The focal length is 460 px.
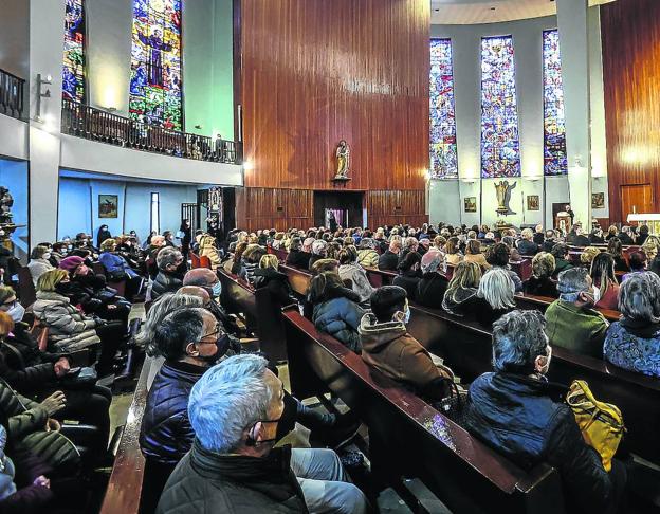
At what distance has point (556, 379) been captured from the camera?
2.45 meters

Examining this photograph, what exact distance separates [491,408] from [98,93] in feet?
44.0

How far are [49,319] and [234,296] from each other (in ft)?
8.32

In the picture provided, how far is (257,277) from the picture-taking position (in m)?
4.93

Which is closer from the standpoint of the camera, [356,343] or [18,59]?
[356,343]

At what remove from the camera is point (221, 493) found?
3.59ft

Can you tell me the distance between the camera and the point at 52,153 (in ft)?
26.7

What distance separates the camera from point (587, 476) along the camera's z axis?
4.81 feet

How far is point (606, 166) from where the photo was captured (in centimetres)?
1669

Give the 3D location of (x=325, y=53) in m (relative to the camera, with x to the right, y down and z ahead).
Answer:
(-0.17, -7.15, 16.08)

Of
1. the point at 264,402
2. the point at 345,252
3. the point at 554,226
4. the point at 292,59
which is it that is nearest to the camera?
the point at 264,402

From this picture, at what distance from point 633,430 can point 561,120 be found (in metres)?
21.3

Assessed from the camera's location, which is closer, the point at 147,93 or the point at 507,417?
the point at 507,417

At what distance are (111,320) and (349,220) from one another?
13.2m

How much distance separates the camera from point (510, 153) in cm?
2095

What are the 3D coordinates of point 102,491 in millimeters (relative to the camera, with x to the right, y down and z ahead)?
(-1089, 1119, 2188)

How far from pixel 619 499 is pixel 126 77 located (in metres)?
14.2

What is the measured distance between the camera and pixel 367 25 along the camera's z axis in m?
16.8

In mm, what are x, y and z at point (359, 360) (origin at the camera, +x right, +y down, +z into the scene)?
(156, 553, 2453)

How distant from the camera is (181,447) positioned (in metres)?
1.62

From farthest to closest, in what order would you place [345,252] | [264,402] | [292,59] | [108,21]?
[292,59] → [108,21] → [345,252] → [264,402]

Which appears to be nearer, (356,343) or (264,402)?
(264,402)

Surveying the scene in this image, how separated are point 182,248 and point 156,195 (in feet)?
10.6
